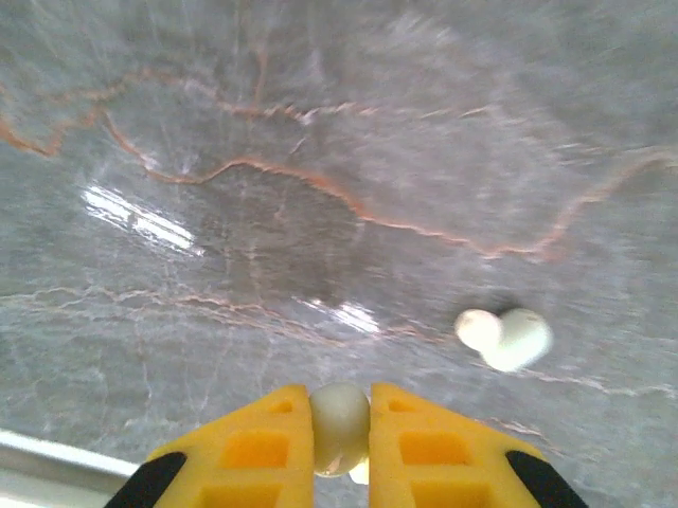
What's the range from the camera to pixel (283,420), in cm? ~7.3 centimeters
In terms of distance to the camera, which is greater: the held earbud @ (339,415) or the loose earbud @ (507,338)? the loose earbud
Let me know the depth of pixel (523,96). Use cm. ~10.9 centimeters
